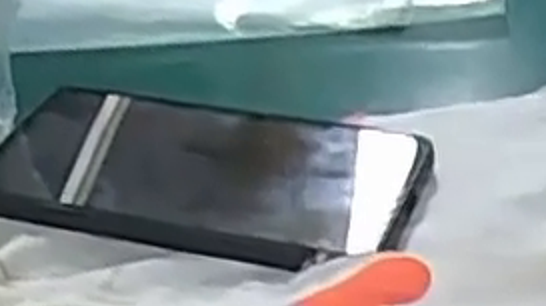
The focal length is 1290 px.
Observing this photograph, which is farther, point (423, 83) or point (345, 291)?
point (423, 83)

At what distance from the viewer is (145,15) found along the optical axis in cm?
61.5

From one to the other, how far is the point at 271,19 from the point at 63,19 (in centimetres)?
10.5

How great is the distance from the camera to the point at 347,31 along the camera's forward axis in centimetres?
57.9

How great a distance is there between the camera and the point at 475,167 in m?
0.47

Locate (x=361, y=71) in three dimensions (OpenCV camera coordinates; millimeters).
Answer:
(40, -37, 584)

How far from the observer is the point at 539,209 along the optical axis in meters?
0.45

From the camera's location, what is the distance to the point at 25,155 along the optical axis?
0.51m

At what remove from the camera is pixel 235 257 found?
443mm

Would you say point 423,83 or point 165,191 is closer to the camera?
point 165,191

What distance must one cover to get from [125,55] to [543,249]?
0.25 m

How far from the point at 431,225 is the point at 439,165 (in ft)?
0.12

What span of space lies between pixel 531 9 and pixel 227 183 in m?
0.19

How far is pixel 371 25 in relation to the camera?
1.893ft

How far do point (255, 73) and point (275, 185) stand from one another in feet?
0.49

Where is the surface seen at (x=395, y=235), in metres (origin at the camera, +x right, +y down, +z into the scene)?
(0.042, 0.028, 0.446)

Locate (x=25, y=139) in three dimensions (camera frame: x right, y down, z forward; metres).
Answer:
(-0.097, -0.006, 0.510)

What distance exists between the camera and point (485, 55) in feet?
1.85

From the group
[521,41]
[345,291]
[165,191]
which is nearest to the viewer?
[345,291]

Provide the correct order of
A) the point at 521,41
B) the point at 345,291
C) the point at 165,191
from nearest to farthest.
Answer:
1. the point at 345,291
2. the point at 165,191
3. the point at 521,41

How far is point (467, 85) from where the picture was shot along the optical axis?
57.2 centimetres

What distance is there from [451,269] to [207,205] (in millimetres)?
91

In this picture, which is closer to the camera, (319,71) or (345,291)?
(345,291)
